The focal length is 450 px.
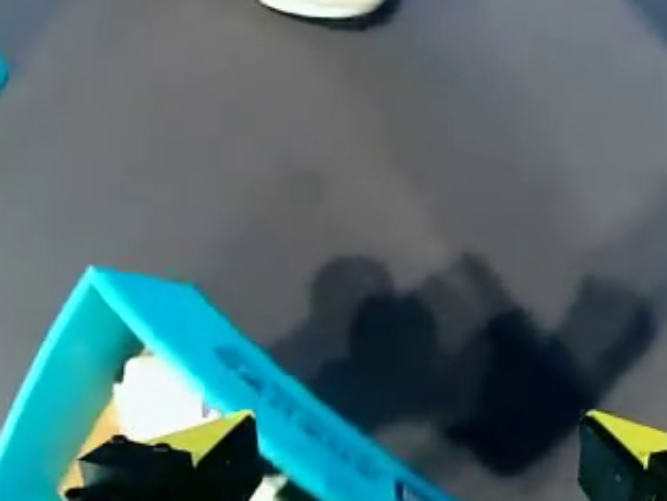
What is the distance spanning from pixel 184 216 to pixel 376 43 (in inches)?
9.42

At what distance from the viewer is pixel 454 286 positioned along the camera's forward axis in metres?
0.360

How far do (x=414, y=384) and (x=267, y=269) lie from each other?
154 mm

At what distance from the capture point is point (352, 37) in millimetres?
403

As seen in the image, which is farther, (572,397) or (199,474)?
(572,397)

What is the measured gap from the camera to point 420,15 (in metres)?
0.399

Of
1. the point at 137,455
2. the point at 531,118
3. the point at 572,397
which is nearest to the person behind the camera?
the point at 137,455

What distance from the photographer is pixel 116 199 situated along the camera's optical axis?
1.328ft

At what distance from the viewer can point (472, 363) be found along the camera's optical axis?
0.350 metres

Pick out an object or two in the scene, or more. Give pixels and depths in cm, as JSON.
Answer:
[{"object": "box wall", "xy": [365, 463], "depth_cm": 28.9}]

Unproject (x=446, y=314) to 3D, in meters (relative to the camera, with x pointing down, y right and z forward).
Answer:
(0.053, 0.091, 0.358)

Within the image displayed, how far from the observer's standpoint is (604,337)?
1.114 ft

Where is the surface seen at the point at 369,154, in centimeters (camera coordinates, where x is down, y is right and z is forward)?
(-8.3, 3.0, 38.4)

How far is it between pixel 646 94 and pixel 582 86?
3.10 inches

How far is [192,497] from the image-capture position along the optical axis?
7.9 cm

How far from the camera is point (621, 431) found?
7.7 centimetres

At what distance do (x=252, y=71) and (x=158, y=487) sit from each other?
15.80 inches

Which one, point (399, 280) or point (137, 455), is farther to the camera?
point (399, 280)
